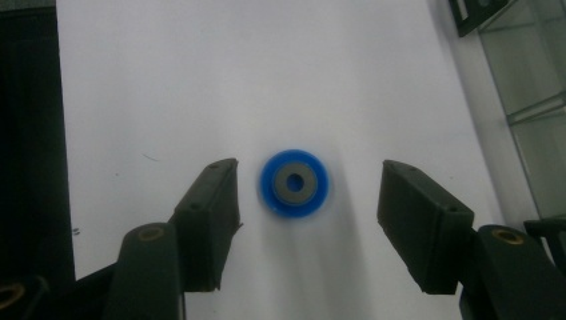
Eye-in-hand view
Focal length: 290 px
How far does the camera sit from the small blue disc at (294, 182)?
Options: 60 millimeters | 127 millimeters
127 millimeters
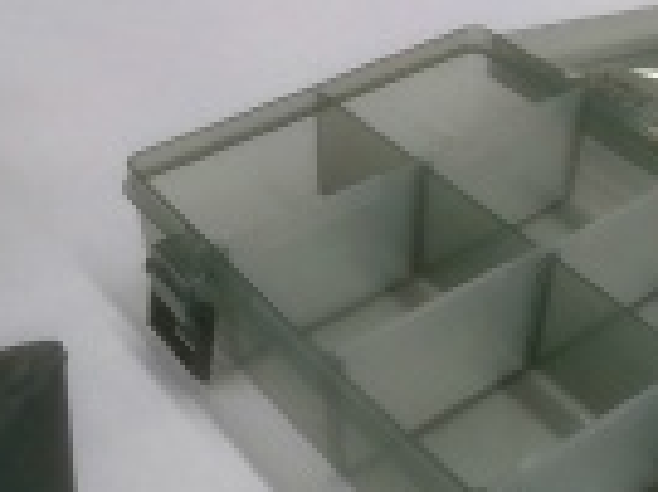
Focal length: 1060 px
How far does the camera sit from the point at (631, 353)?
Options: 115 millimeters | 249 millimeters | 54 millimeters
249 millimeters
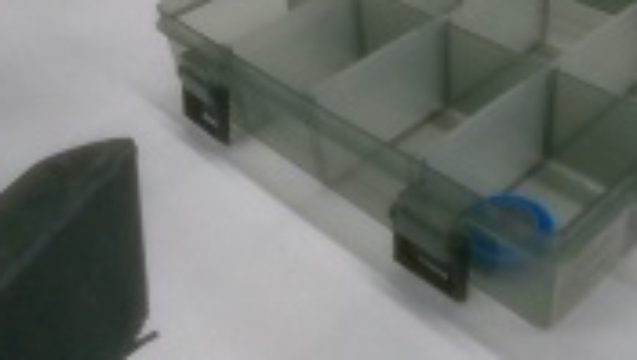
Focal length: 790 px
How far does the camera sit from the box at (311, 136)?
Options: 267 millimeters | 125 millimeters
267 millimeters
